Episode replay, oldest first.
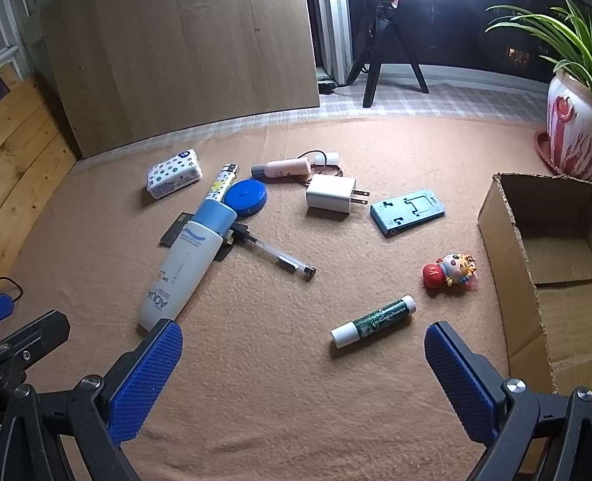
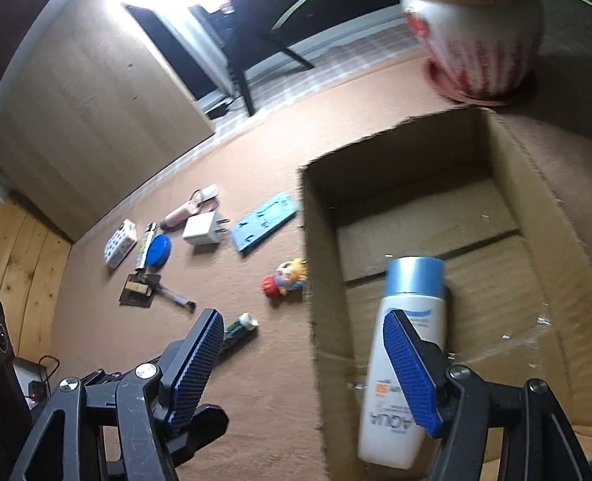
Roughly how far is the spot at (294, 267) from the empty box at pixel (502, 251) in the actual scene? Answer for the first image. ~19.0 cm
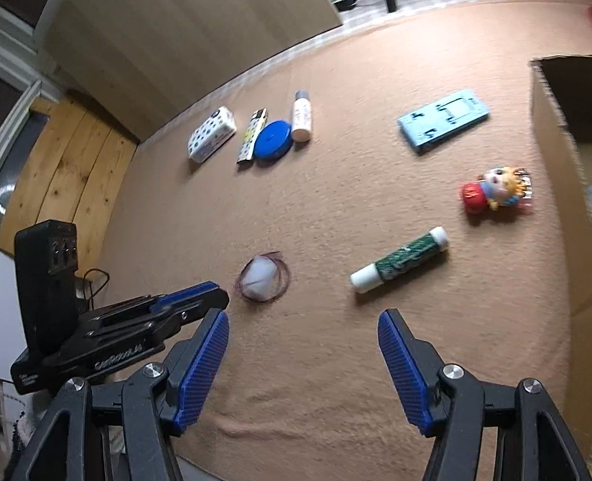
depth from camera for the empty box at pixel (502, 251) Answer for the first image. 20.2 cm or so.
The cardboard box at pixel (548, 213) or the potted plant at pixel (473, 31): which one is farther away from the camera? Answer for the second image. The potted plant, by depth.
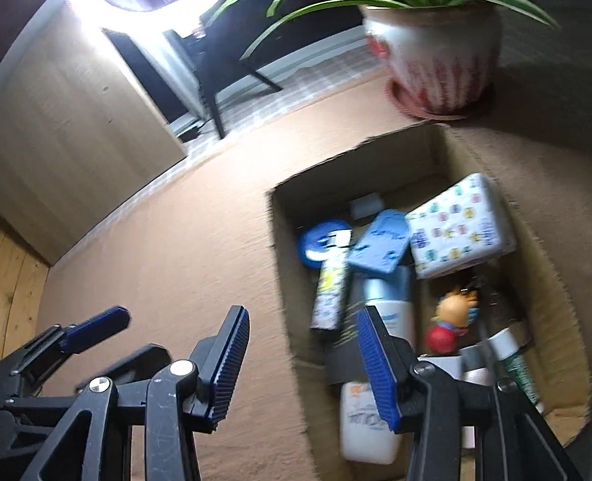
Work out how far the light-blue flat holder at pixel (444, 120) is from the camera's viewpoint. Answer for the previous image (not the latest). Approximately 20.1 cm.
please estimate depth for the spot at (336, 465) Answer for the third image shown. About 16.0 cm from the camera.
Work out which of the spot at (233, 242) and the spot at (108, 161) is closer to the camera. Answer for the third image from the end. I'd say the spot at (233, 242).
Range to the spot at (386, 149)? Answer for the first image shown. Maybe 35.8 cm.
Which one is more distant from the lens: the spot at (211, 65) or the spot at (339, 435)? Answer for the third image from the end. The spot at (211, 65) is deeper.
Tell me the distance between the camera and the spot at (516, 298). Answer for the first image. Somewhere near 17.3 cm.
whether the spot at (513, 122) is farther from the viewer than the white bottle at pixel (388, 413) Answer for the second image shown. Yes.
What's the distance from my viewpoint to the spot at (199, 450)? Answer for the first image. Maybe 17.5 cm.
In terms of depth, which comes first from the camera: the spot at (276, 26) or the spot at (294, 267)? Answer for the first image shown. Going with the spot at (294, 267).
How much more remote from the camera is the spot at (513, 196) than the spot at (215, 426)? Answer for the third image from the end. By about 6.9 cm.
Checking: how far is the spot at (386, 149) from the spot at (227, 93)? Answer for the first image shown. It comes to 29.3 cm.
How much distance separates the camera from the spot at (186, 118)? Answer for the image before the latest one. It's roughly 51.0 cm from the lens.
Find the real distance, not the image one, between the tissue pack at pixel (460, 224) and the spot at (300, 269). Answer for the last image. Best guess: 13.6 cm.
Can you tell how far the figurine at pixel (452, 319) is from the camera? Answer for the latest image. 17.6 cm or so.
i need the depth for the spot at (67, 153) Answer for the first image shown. Somewhere near 51.4 cm.
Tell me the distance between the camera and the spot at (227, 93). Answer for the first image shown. Its depth is about 45.0 cm.
